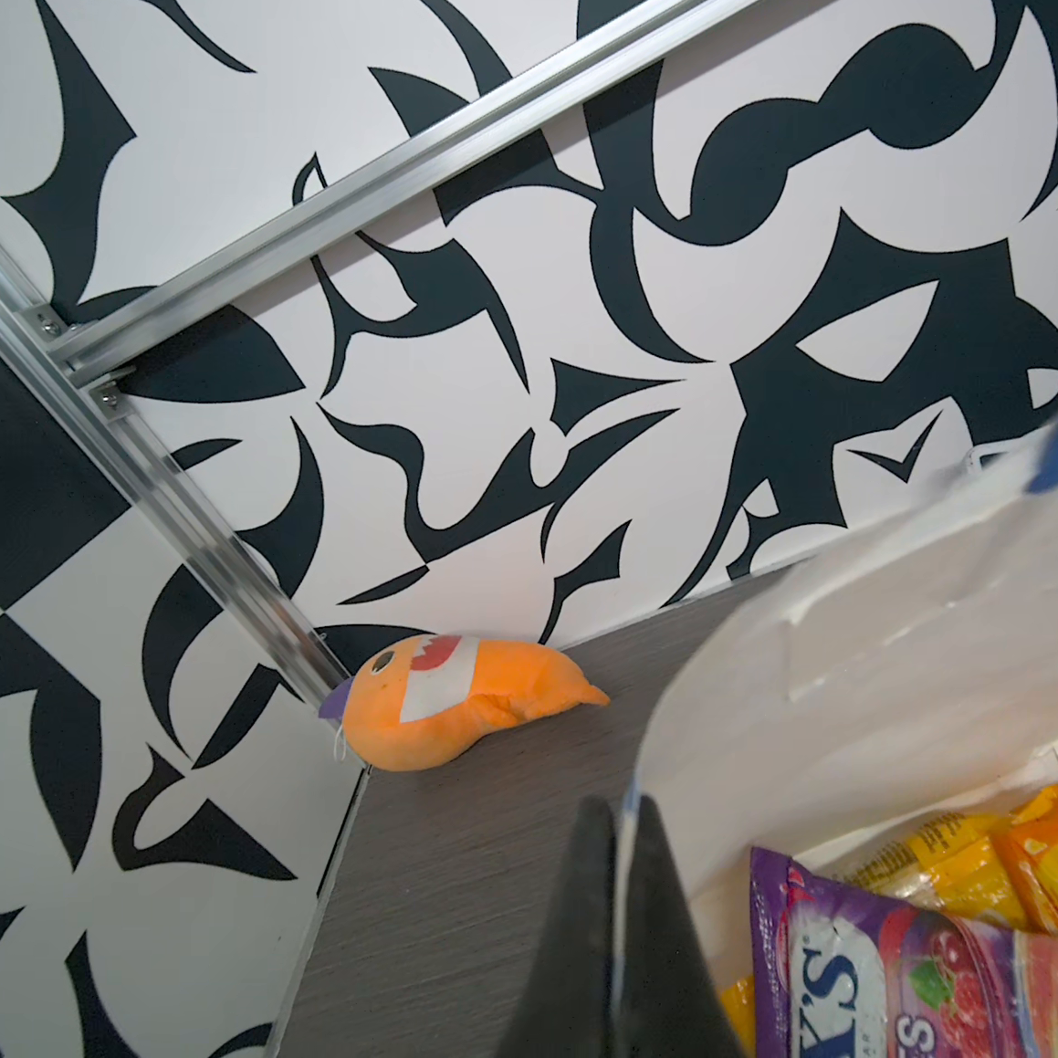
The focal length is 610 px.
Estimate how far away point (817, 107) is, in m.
0.439
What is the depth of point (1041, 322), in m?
0.510
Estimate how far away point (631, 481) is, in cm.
56.0
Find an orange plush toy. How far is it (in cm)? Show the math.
Pixel: (439, 690)
Opposite edges: (343, 730), (558, 652)
Size in the image = √((558 - 343)² + (730 - 652)²) = 229 px
Actual size ≈ 18.4 cm
Distance from the camera = focal length × actual size / size in the image = 610 × 18.4 / 229 = 49.0 cm
